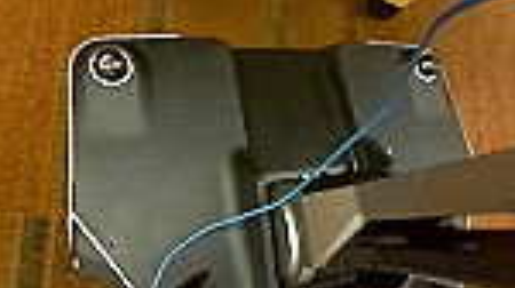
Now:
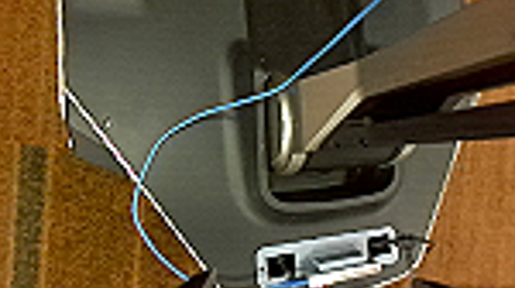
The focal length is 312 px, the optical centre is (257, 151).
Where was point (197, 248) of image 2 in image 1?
out of view
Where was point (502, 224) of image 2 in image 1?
out of view
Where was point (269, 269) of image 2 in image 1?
out of view
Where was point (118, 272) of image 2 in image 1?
out of view
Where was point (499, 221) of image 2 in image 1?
out of view
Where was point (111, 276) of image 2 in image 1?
out of view
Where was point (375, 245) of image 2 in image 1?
out of view
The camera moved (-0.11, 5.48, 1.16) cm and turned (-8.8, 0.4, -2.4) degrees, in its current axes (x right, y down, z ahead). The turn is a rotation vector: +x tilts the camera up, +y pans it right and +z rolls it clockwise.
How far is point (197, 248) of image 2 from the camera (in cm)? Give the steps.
In image 1: out of view, so can't triangulate
Depth ≈ 39.7 cm
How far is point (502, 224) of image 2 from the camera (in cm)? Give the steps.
In image 1: out of view, so can't triangulate
Depth ≈ 101.7 cm
